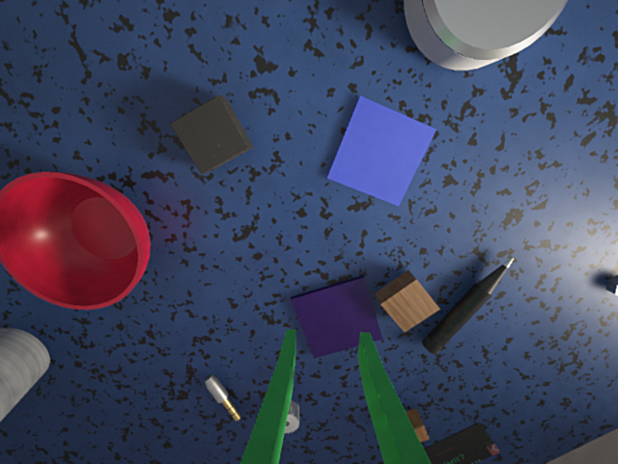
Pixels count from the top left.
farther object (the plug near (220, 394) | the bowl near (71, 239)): The plug
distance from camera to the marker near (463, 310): 9 inches
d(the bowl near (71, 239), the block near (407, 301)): 10 inches
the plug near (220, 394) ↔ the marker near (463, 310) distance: 9 inches
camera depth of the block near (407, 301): 9 inches
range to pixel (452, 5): 6 inches
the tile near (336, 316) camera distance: 10 inches
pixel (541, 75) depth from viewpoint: 8 inches
